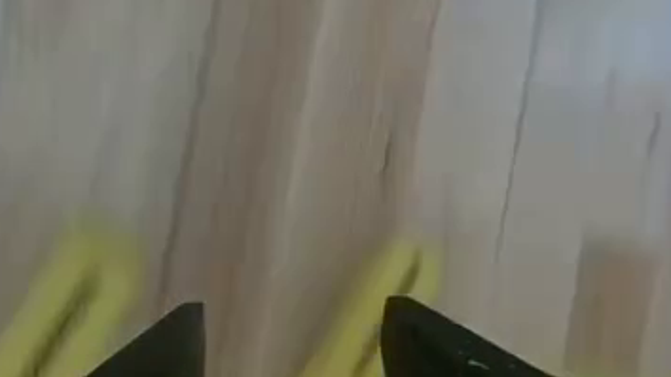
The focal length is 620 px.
What distance separates the spot at (552, 143) from the camera?
25 cm
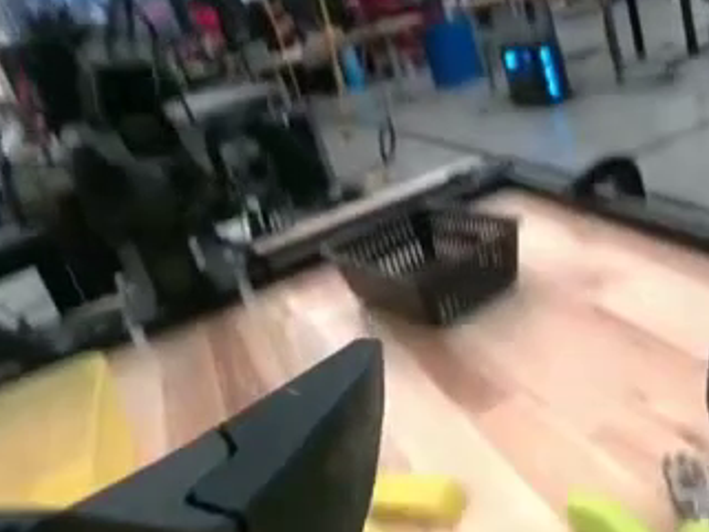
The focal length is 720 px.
What distance separates the spot at (690, 473) from the camera?
31 cm
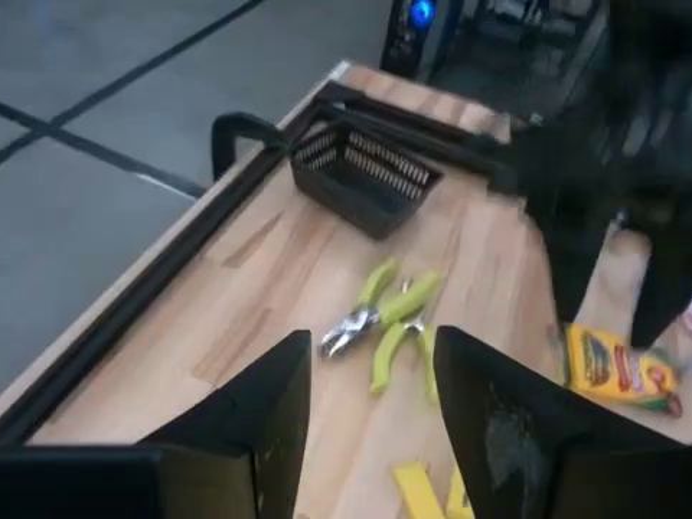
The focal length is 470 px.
What distance separates the spot at (307, 59) from the camera?
264 cm
